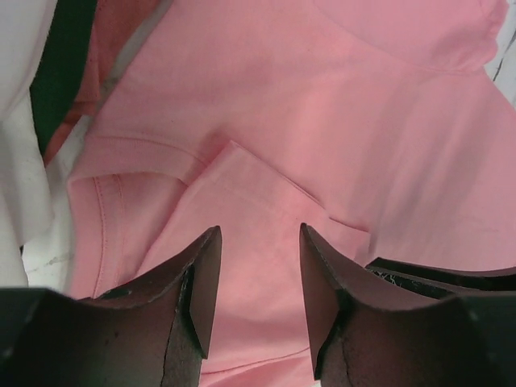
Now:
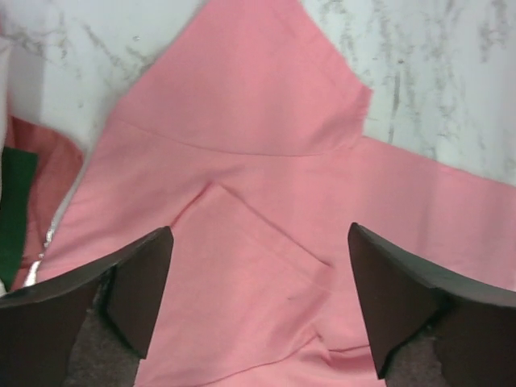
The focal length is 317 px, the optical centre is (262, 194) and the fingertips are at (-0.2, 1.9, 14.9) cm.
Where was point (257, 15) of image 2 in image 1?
out of view
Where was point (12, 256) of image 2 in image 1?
[61, 96]
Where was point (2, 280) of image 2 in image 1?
[40, 131]
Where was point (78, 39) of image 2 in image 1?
out of view
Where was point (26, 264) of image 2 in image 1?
[72, 117]
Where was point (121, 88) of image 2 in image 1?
out of view
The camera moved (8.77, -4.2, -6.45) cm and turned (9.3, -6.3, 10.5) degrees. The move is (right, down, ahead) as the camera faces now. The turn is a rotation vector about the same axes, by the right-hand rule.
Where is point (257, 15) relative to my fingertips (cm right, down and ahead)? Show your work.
Same point in image 1: out of view, so can't triangulate
Estimated depth ~ 26.4 cm
Right of the camera ~ -0.4 cm
Down from the camera ~ -15.1 cm
Offset = (right, down, depth) - fingertips = (-0.4, -15.1, 26.4) - (-0.2, 1.9, 14.9) = (-0.2, -17.0, 11.5) cm
Between the fingers? no
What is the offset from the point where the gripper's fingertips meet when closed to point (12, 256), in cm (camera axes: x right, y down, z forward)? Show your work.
Same point in image 1: (61, 96)
Lens distortion: small
Without the rotation = (61, 96) rotated by (-9.3, 6.3, -10.5) degrees = (103, 186)
Shift in x = 103 - 12 = 91 px
Pixels from centre = 103 - 262 = -159 px
Depth = (focal length * move right - pixels from centre * move ahead) / shift = (317 * 8.77 - (-159) * (-6.45)) / 91 = (2780.09 - 1025.55) / 91 = 1754.54 / 91 = 19.3 cm
Right of the camera ~ -15.5 cm
Down from the camera ~ 3.8 cm
Offset = (right, down, depth) - fingertips = (-15.5, 3.8, 19.3) - (-0.2, 1.9, 14.9) = (-15.3, 1.9, 4.4) cm
Between the fingers? no
